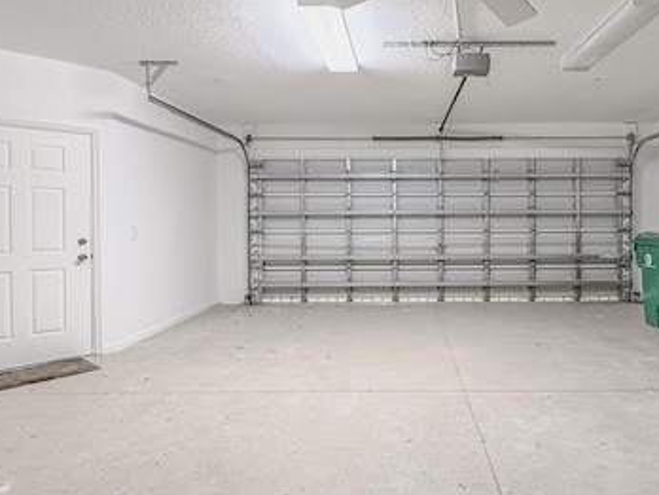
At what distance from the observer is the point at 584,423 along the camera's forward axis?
8.24ft

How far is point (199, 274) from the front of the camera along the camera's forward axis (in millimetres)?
6471

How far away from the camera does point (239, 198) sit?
6.98m

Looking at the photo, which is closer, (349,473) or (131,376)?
(349,473)

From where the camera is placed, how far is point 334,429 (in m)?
2.74

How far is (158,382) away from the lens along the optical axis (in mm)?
3785

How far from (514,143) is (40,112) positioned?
560 centimetres

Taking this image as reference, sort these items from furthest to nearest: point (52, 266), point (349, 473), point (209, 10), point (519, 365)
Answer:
point (52, 266)
point (519, 365)
point (209, 10)
point (349, 473)

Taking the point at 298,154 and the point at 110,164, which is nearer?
the point at 110,164

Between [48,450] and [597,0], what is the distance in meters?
4.11

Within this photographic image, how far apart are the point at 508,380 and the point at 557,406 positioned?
0.55 meters

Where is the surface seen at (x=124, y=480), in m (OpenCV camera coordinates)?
(-0.92, 1.09, 2.42)

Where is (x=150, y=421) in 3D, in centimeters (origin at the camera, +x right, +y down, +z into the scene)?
(-103, 105, 307)

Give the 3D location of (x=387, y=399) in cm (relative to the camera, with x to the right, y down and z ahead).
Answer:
(44, 103, 311)

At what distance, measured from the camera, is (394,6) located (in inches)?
107

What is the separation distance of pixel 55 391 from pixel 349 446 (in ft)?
7.78

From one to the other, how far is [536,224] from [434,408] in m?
4.36

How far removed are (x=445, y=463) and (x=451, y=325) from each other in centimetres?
308

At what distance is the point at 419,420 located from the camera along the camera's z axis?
2.75 m

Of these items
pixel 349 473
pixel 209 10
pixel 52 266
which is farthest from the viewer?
pixel 52 266

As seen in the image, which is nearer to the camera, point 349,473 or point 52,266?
point 349,473

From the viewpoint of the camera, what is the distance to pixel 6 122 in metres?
4.15

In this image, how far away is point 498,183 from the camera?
248 inches
